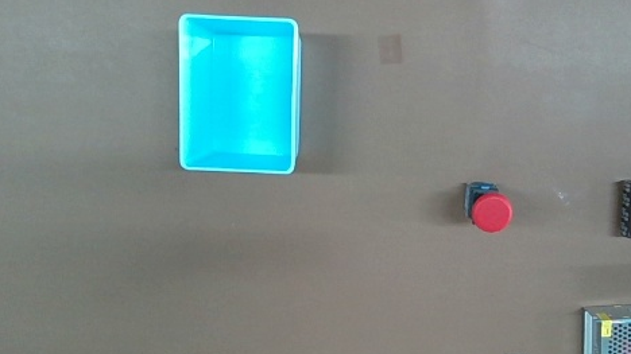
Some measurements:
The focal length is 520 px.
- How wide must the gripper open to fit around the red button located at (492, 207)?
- 3.9cm
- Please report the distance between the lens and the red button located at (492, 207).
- 49.8cm
